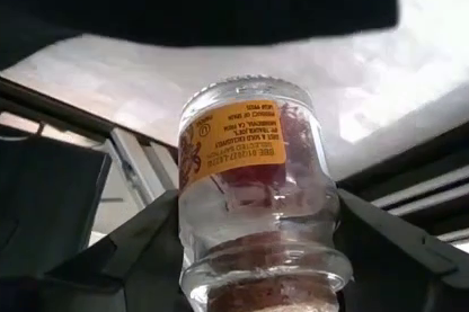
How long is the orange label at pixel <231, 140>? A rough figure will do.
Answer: 3 centimetres.
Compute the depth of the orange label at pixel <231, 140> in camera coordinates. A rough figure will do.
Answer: 9 centimetres.
